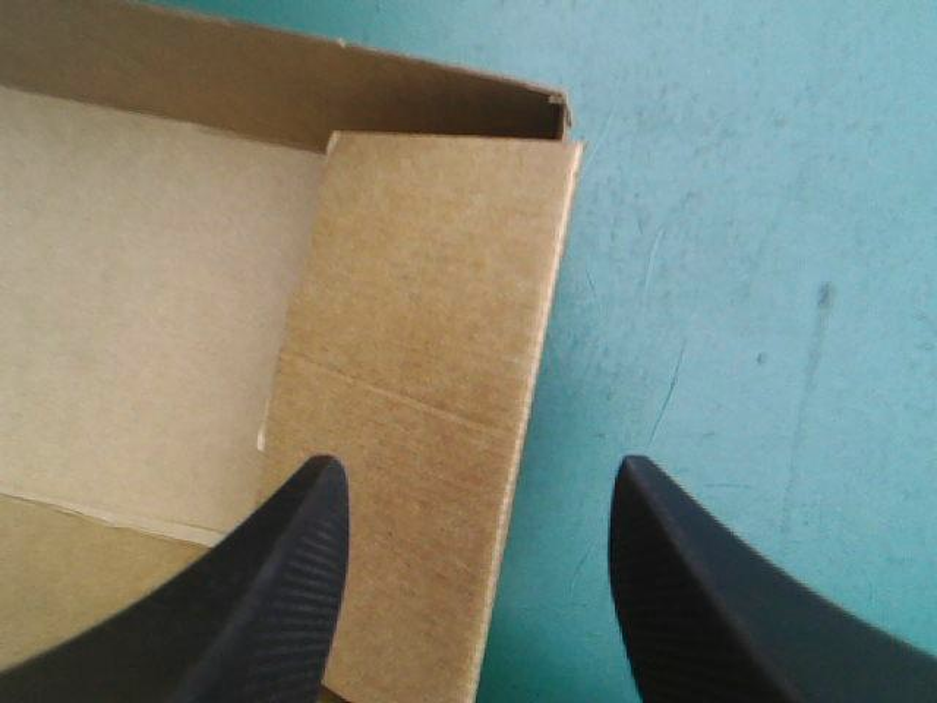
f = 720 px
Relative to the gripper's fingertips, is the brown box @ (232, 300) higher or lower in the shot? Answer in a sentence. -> The brown box @ (232, 300) is higher in the shot.
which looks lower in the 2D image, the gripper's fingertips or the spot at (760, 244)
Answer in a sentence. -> The gripper's fingertips are lower in the 2D image.
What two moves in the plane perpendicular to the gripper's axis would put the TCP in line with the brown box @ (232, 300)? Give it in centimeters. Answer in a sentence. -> The alignment correction needed for the brown box @ (232, 300) in the gripper's own frame is 10.4 centimeters left and 3.2 centimeters down.
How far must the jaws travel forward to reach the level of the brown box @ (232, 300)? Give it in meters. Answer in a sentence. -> Along the tool axis, the brown box @ (232, 300) sits beyond the tool tip by 0.195 meters.
